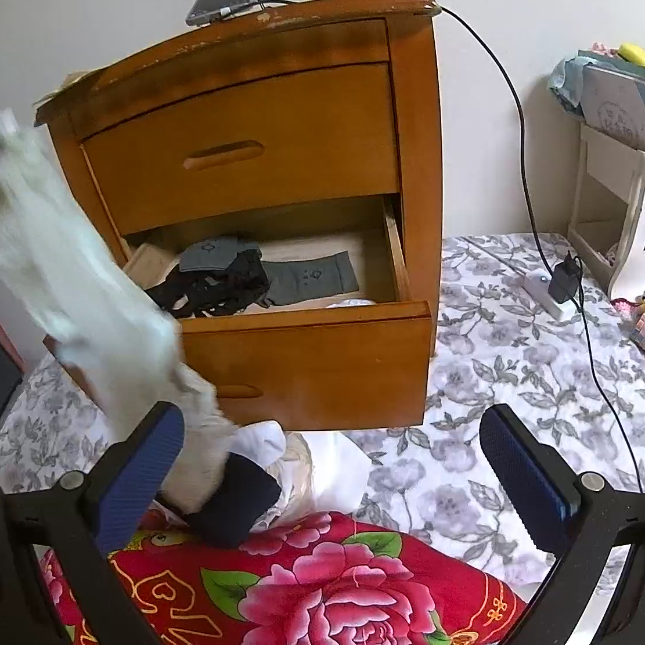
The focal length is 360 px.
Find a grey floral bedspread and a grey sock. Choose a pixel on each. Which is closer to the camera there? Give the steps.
Grey floral bedspread: at (501, 350), depth ≈ 52.1 cm
Grey sock: at (323, 276), depth ≈ 44.7 cm
Compare the depths: 44.7 < 52.1
Answer: grey sock
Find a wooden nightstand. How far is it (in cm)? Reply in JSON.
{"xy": [291, 127], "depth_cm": 34.3}
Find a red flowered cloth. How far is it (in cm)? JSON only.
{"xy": [327, 577], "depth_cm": 19.7}
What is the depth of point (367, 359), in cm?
26.6
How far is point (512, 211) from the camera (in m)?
0.754
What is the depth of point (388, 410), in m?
0.311
